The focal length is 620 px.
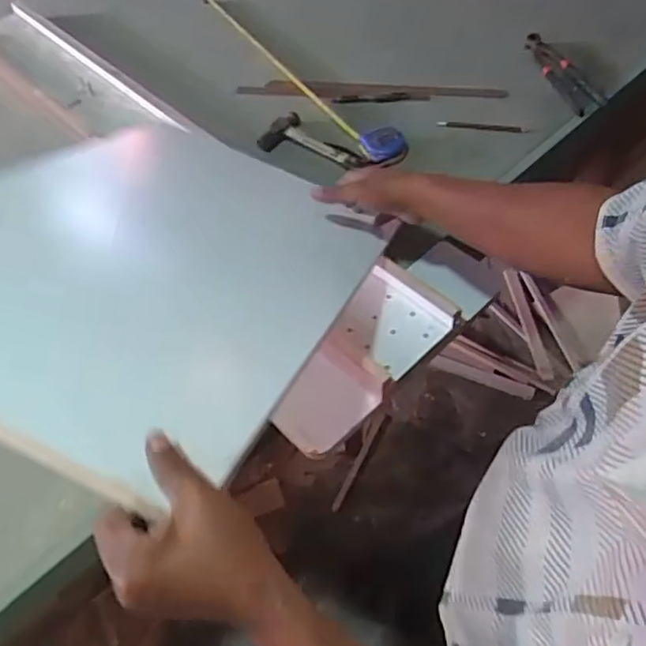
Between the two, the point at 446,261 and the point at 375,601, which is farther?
the point at 375,601

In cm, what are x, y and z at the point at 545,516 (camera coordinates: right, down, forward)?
(13.6, 11.9, 38.1)

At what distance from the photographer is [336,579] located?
1434 millimetres

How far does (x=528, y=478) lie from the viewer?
408 mm

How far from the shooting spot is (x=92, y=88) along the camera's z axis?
1193 mm

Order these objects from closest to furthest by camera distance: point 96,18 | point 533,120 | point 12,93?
point 533,120
point 12,93
point 96,18

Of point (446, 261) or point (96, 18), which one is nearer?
point (446, 261)

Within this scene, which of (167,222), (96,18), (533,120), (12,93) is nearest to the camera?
(167,222)

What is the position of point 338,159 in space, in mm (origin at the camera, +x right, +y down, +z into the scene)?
(25, -267, 1012)

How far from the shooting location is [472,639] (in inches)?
16.60

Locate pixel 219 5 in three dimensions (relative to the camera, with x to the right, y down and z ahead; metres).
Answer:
(-0.223, -0.681, 1.337)

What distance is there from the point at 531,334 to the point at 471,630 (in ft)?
4.874

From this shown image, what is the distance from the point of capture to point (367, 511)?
152.3cm

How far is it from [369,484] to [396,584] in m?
0.241

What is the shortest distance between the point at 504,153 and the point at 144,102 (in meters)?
0.632

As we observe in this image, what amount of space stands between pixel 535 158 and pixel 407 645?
104.9 cm

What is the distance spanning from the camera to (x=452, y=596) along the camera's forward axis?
0.453 m

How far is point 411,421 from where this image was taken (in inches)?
65.47

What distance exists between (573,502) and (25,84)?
1.253 metres

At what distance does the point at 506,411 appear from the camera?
170.5cm

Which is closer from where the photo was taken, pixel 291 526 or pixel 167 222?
pixel 167 222

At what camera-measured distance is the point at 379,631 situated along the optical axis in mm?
1375

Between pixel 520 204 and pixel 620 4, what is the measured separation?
944 millimetres
